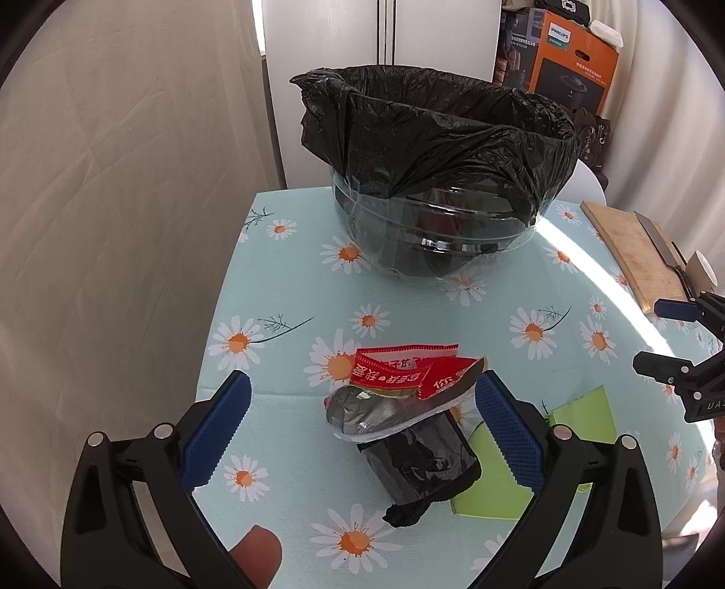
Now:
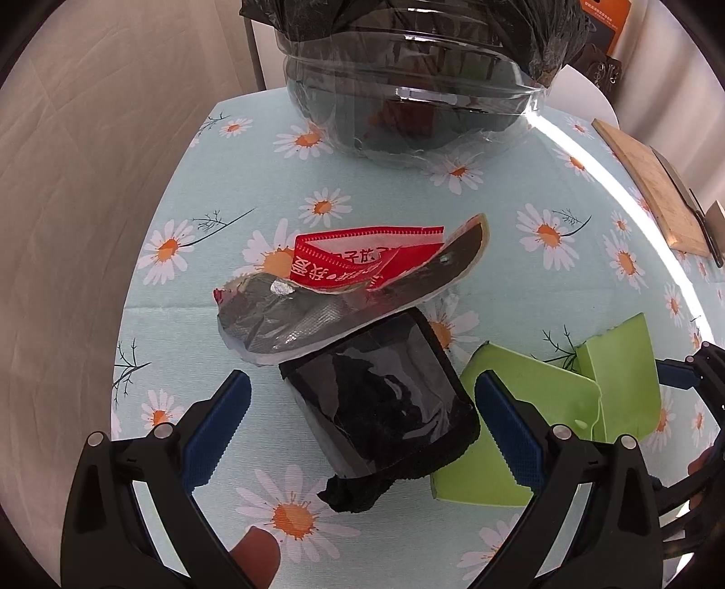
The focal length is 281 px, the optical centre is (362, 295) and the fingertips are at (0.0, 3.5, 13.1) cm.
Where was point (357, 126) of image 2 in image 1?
[397, 260]
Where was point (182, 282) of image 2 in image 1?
[258, 373]
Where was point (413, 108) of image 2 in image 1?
[440, 254]
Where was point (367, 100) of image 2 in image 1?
[407, 245]
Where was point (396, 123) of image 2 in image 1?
[426, 261]
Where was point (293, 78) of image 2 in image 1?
[347, 212]
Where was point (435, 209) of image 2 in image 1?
[451, 323]
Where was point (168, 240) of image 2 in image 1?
[237, 334]
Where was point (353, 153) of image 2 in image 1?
[388, 273]
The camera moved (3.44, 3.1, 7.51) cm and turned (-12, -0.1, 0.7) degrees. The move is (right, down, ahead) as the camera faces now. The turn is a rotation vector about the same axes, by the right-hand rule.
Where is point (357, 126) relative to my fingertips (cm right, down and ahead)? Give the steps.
In image 1: (397, 260)
Lens distortion: too large to triangulate
Depth by eye ≈ 16.8 cm
Right of the camera ≈ -0.3 cm
Down from the camera ≈ -11.6 cm
From the fingertips = (right, down, depth) − fingertips = (-0.3, -11.6, 16.8) − (0.0, 3.5, 13.1) = (-0.3, -15.1, 3.7) cm
Would the fingertips close on that exact spot? no
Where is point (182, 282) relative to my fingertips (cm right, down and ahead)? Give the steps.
In image 1: (258, 373)
Lens distortion: too large to triangulate
Depth by eye ≈ 16.9 cm
Right of the camera ≈ -12.7 cm
Down from the camera ≈ -0.9 cm
From the fingertips = (right, down, depth) − fingertips = (-12.7, -0.9, 16.9) − (0.0, 3.5, 13.1) = (-12.7, -4.4, 3.8) cm
Would the fingertips close on that exact spot? no
